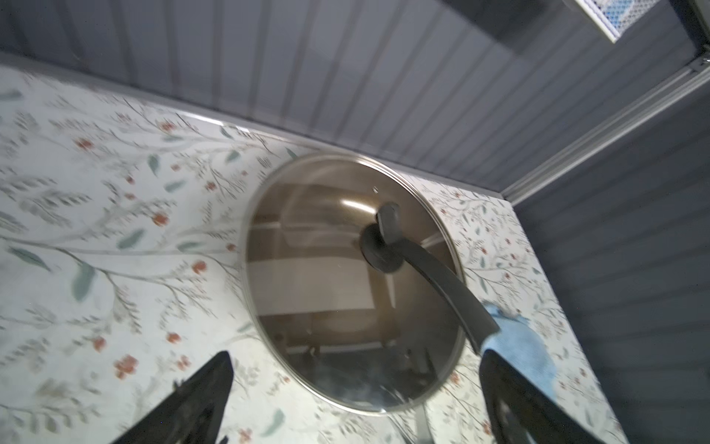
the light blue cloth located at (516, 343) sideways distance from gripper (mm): 267 to the right
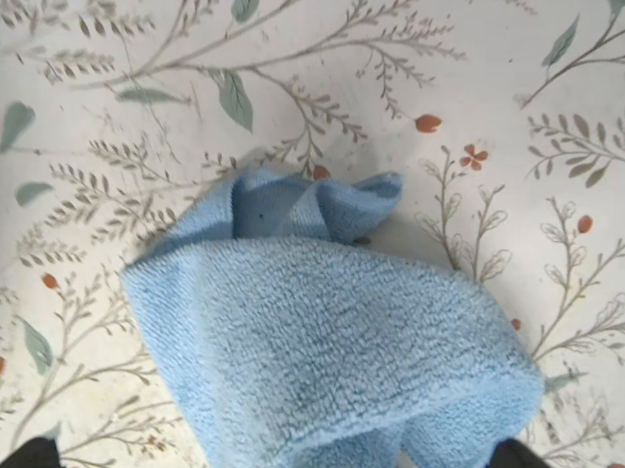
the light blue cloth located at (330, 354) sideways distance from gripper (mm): 17 to the right
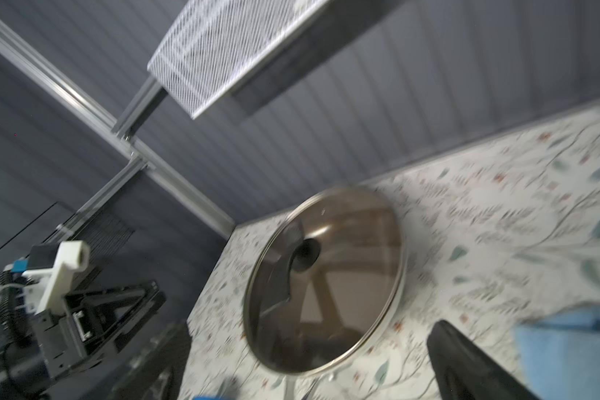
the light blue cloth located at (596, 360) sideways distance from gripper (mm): 230 to the right
